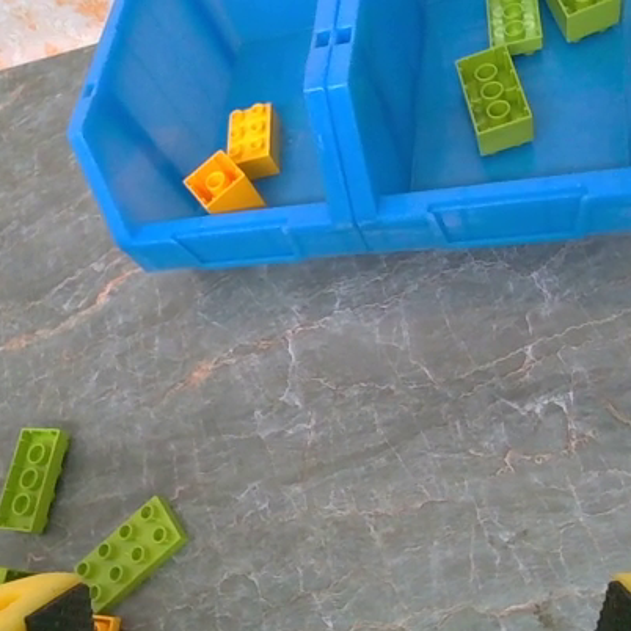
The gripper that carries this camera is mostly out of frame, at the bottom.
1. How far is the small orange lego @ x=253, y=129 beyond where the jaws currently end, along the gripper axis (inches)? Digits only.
14.8
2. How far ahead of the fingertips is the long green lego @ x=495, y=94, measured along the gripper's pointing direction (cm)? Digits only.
33.5
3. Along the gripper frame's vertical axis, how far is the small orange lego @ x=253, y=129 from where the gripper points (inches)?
1.5 up
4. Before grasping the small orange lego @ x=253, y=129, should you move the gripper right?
no
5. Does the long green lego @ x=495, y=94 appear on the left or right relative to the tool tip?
right
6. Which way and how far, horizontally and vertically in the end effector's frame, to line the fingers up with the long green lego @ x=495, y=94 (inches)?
3.6 right / 2.4 up
